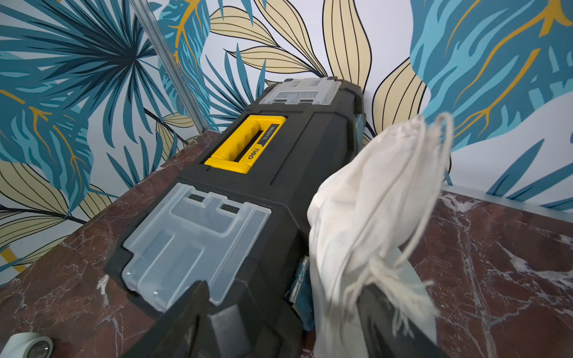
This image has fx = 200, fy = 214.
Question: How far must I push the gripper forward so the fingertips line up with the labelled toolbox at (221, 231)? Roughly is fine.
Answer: 0.08 m.

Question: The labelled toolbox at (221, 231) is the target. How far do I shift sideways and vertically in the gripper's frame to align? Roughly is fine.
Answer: It's 0.06 m to the left and 0.04 m down.

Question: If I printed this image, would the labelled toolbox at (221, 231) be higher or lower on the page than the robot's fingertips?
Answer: The labelled toolbox at (221, 231) is higher in the image.

